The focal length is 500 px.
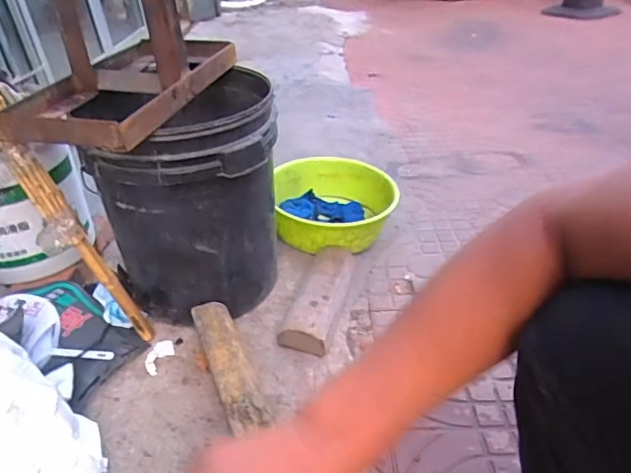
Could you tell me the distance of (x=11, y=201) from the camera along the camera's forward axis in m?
0.926

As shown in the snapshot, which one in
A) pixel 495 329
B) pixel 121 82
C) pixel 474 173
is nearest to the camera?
pixel 495 329

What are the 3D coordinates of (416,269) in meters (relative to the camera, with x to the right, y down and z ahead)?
(0.243, 0.079, 1.194)

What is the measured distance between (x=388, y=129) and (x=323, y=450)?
1804mm

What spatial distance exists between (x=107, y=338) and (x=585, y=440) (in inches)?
32.57

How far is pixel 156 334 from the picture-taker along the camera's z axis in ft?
3.222

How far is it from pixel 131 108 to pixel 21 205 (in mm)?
294

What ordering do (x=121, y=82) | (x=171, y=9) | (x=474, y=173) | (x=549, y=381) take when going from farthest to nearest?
1. (x=474, y=173)
2. (x=121, y=82)
3. (x=171, y=9)
4. (x=549, y=381)

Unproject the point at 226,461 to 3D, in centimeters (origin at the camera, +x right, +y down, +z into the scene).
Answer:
(-5.9, 15.0, 33.2)

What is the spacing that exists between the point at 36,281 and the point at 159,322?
0.966ft

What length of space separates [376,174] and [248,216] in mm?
537

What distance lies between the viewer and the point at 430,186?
1601mm

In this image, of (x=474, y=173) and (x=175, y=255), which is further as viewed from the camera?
(x=474, y=173)

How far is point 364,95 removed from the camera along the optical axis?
7.984 ft

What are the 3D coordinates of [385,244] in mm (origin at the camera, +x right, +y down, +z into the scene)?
(182, 22, 1293)

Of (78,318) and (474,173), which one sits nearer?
(78,318)

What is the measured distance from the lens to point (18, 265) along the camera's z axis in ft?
3.383

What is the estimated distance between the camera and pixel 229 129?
0.784 meters

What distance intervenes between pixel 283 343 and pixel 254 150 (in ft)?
1.192

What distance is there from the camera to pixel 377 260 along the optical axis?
1.248m

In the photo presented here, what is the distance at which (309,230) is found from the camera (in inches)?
44.20

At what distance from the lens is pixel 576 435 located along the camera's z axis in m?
0.286

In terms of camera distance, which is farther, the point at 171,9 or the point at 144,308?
the point at 144,308
